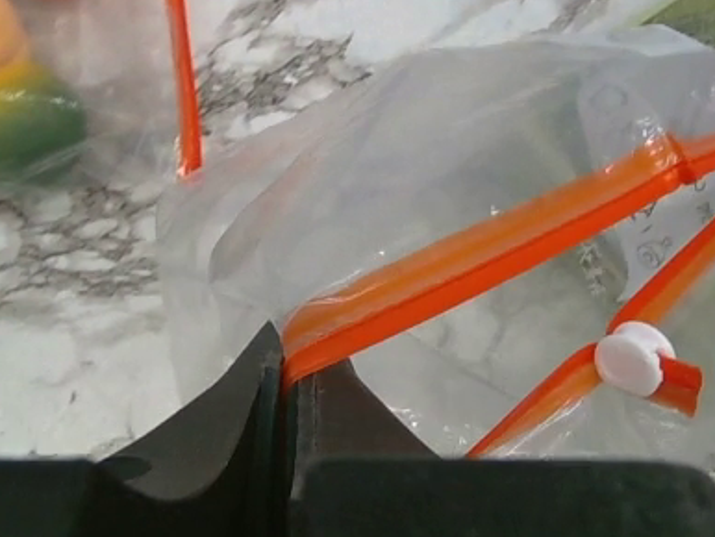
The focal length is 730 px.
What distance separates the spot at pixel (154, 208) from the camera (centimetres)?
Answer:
Looks like 44.0 centimetres.
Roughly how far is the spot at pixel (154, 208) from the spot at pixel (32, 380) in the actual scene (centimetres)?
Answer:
It comes to 12.1 centimetres.
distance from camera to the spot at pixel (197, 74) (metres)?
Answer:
It's 0.469 metres away.
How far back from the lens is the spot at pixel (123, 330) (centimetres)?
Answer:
About 41.6 centimetres from the camera.
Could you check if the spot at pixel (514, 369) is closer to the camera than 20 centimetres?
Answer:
No
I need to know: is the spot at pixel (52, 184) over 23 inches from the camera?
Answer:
No
